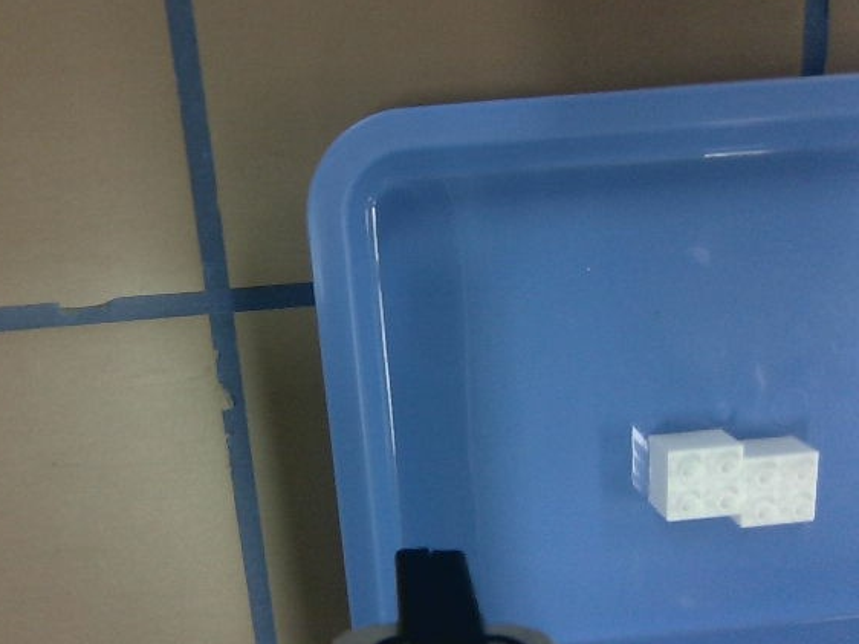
Query: If the gripper were to line up with the block at pixel 694,467, would it shift left or right?
Result: right
Query: depth from camera for the block at pixel 694,467
I need it in metres.
Result: ~0.290 meters
